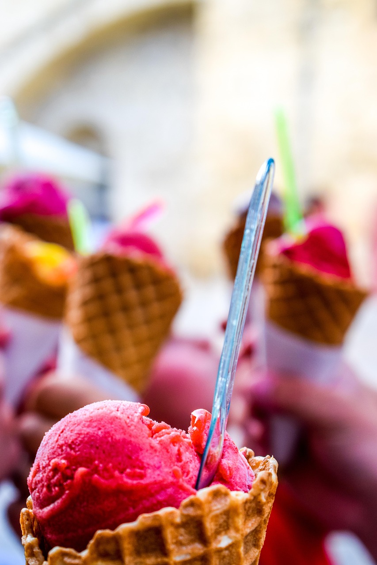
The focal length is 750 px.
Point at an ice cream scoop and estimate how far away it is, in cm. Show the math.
Position in the image: (119, 470)
Opposite edges: (29, 488), (233, 443)
Apparent size = sqrt((233 - 29)^2 + (488 - 443)^2) = 209 px
Physical size ≈ 6.1 cm
Distance = focal length * physical size / apparent size = 750 * 6.1 / 209 = 21.9 cm
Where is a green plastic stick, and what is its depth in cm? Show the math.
Position in the image: (288, 178)
Opposite edges: (279, 108), (295, 233)
Apparent size = sqrt((295 - 279)^2 + (233 - 108)^2) = 126 px
Physical size ≈ 6.3 cm
Distance = focal length * physical size / apparent size = 750 * 6.3 / 126 = 37.5 cm
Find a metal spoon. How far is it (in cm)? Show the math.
Position in the image: (236, 321)
Opposite edges: (204, 486), (270, 159)
Apparent size = sqrt((270 - 204)^2 + (486 - 159)^2) = 334 px
Physical size ≈ 9.5 cm
Distance = focal length * physical size / apparent size = 750 * 9.5 / 334 = 21.3 cm
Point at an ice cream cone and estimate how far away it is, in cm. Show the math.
Position in the image: (122, 312)
Opposite edges: (117, 255), (131, 385)
Apparent size = sqrt((131 - 117)^2 + (385 - 255)^2) = 131 px
Physical size ≈ 6.5 cm
Distance = focal length * physical size / apparent size = 750 * 6.5 / 131 = 37.2 cm
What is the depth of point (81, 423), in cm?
22.0
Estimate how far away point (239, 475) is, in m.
0.22
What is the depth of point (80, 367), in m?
0.37
